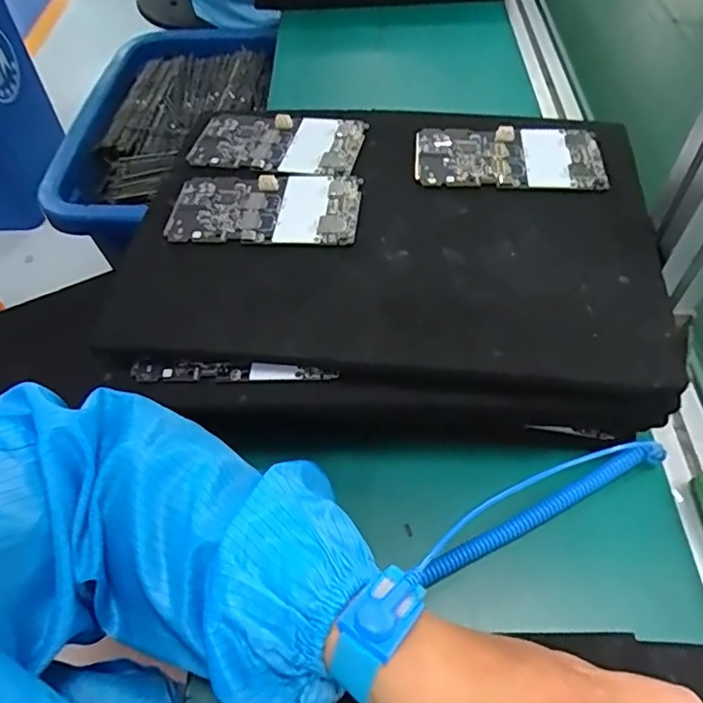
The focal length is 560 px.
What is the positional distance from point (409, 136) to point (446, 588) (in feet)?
1.036

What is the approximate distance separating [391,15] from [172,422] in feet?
2.091

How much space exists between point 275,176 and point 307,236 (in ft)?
0.206

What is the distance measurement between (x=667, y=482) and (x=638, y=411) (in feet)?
0.226

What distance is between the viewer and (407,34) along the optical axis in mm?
714

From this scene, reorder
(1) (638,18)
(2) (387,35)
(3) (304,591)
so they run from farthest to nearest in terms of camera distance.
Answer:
(1) (638,18) → (2) (387,35) → (3) (304,591)

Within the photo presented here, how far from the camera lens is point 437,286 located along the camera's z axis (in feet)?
1.144

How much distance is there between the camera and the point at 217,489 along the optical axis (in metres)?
0.290

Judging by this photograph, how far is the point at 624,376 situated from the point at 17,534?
1.003 ft

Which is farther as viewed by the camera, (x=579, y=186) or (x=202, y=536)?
(x=579, y=186)

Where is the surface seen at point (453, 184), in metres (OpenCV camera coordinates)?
(0.072, -0.117, 0.394)

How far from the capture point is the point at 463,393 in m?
0.323

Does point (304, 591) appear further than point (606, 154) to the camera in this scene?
No

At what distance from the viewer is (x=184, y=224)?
1.263 ft

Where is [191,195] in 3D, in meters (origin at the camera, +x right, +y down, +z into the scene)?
(-0.114, -0.112, 0.403)

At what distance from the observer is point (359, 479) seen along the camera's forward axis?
37.4 cm

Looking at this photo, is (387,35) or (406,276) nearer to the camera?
(406,276)

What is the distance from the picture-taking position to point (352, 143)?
0.421 meters

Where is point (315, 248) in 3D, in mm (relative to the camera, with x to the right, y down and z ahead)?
(-24, -67, 367)

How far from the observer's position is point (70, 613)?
0.894 feet

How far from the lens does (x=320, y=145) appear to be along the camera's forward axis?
421 millimetres

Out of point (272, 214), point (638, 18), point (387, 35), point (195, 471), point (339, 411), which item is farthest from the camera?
point (638, 18)

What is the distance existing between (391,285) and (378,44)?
48.7cm
